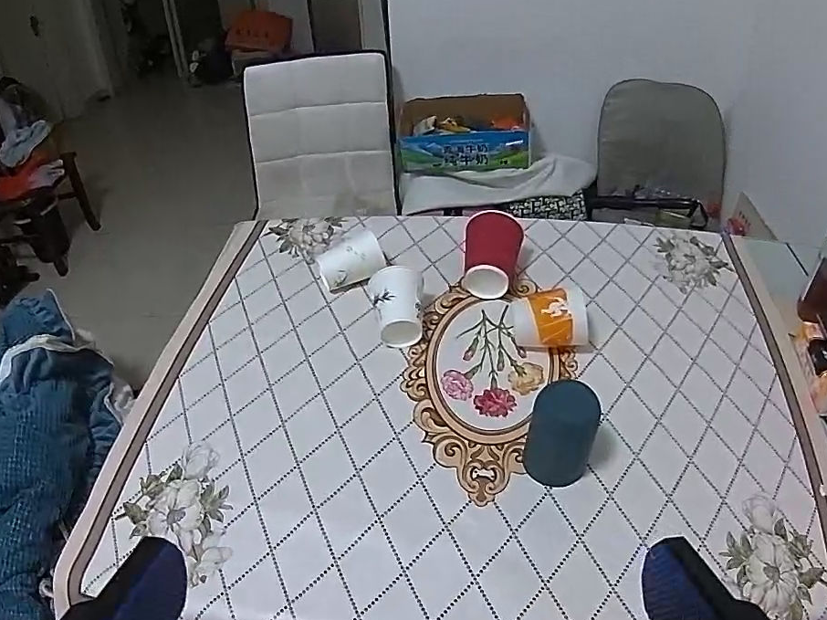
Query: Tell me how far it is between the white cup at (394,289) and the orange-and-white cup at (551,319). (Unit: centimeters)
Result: 20.4
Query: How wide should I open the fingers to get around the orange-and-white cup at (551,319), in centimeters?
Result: 9.5
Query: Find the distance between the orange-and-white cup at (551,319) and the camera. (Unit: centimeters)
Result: 67.0
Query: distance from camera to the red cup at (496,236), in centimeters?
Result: 77.9
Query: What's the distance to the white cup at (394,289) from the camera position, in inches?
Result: 28.3
